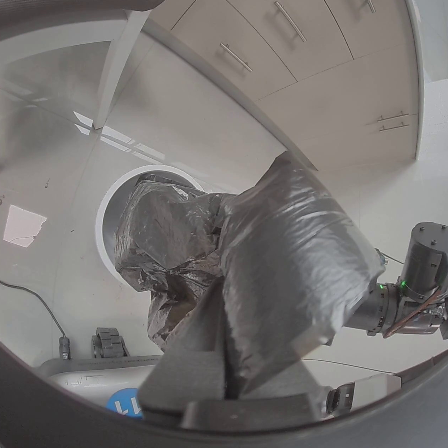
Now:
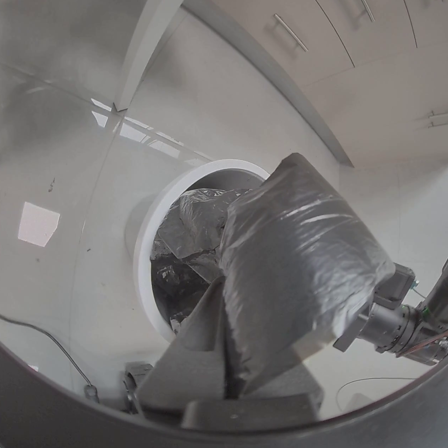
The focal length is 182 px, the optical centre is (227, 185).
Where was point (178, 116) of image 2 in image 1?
[143, 131]
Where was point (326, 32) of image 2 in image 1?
[267, 54]
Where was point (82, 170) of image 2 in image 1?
[70, 172]
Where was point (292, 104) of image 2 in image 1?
[252, 115]
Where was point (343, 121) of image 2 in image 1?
[297, 128]
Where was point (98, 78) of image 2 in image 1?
[81, 103]
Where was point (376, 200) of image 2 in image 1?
[337, 200]
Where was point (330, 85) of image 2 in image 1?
[278, 98]
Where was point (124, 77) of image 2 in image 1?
[98, 108]
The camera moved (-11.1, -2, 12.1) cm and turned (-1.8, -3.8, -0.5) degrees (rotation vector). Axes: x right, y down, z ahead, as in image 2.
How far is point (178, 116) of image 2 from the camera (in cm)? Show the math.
Match in image 1: (143, 131)
Lens distortion: too large to triangulate
Depth by eye: about 43.0 cm
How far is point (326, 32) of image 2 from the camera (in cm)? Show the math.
Match in image 1: (267, 54)
Lens distortion: too large to triangulate
Depth by eye: about 39.2 cm
